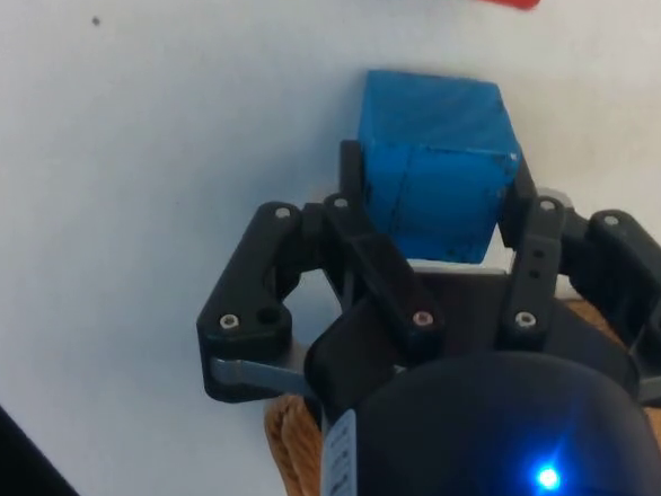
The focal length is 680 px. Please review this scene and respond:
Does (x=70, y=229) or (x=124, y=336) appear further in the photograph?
(x=124, y=336)

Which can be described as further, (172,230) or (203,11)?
(172,230)

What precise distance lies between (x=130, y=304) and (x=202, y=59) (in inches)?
5.95

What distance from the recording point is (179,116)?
0.923 ft

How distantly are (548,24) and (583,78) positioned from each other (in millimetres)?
27

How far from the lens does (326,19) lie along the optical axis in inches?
9.88

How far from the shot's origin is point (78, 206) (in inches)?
12.45

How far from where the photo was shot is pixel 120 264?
1.116 feet

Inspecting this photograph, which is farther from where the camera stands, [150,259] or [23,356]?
[23,356]

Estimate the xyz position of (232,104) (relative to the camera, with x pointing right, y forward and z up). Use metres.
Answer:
(-0.039, 0.276, 0.057)

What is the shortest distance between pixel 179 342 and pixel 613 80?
0.824ft

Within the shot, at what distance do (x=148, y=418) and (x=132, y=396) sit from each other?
2.4cm

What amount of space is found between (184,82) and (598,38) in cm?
15.6

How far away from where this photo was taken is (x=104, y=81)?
0.273 meters

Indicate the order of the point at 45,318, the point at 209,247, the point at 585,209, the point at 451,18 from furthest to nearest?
the point at 45,318
the point at 209,247
the point at 585,209
the point at 451,18

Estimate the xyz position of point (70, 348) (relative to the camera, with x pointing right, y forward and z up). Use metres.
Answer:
(-0.146, 0.387, -0.057)

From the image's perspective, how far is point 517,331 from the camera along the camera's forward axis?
0.435 ft

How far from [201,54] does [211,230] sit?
0.089 metres

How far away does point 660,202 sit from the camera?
0.300 m

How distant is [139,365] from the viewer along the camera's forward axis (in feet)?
1.296

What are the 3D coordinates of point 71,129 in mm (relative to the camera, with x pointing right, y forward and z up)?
(-107, 288, 49)

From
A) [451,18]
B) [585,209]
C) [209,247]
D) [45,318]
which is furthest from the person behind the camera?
[45,318]

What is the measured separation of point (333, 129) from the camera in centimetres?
28.2
